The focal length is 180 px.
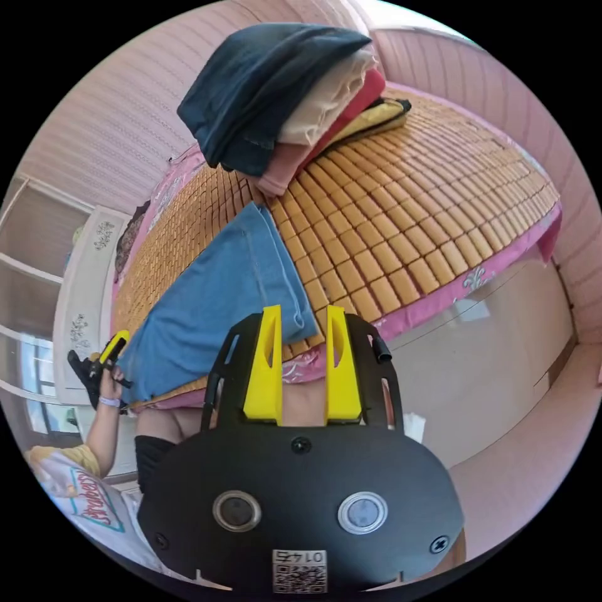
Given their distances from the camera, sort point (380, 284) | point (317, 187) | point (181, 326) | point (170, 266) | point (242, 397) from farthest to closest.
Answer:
point (170, 266) → point (181, 326) → point (317, 187) → point (380, 284) → point (242, 397)

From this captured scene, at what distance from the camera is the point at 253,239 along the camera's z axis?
0.29 meters

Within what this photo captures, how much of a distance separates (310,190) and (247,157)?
123 mm

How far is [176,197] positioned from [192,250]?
0.56 meters

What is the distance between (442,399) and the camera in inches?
19.75

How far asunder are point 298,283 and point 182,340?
302 mm

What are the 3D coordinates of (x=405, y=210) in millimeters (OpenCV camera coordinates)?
(145, -131, 194)

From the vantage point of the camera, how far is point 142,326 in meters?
0.45

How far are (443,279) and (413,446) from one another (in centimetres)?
19.6

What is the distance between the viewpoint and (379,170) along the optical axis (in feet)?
0.72

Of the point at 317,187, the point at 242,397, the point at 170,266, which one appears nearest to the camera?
the point at 242,397

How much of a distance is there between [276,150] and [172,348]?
0.47 m

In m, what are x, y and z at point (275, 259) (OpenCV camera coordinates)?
(-0.036, -0.072, 0.260)

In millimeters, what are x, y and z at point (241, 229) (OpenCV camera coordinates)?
(-110, -149, 309)

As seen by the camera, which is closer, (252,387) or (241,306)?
(252,387)

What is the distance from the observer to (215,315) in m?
0.30

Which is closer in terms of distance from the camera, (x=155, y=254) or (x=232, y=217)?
(x=232, y=217)

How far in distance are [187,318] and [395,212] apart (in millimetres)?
434

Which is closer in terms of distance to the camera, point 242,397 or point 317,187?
point 242,397

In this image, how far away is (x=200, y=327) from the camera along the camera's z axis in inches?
12.42

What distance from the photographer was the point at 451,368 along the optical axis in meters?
0.51

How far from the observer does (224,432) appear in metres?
0.05

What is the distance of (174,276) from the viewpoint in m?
0.43
